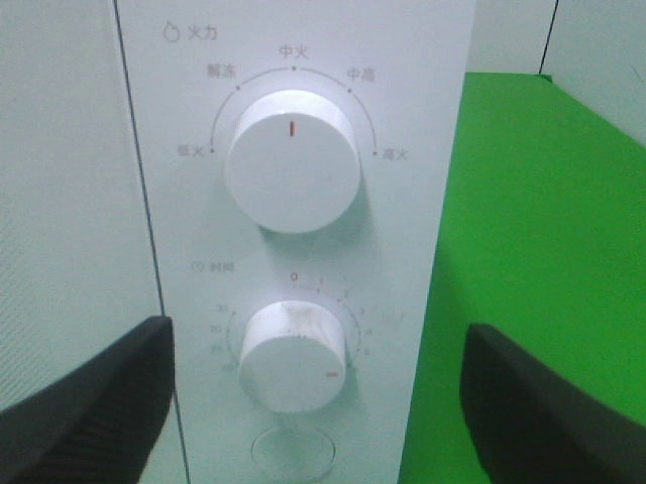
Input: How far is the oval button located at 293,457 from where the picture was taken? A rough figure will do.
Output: The camera sees the oval button located at 293,457 at a depth of 22cm.
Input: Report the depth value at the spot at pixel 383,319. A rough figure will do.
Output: In camera coordinates, the spot at pixel 383,319 has a depth of 18cm.
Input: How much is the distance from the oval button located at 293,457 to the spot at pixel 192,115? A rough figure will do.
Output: The oval button located at 293,457 and the spot at pixel 192,115 sit about 15cm from each other.
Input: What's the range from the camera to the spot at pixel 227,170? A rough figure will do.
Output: The spot at pixel 227,170 lies at roughly 14cm from the camera.
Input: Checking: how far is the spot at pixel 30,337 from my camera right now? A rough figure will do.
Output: The camera is separated from the spot at pixel 30,337 by 18cm.
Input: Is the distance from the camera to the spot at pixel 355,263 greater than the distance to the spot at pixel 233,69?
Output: yes
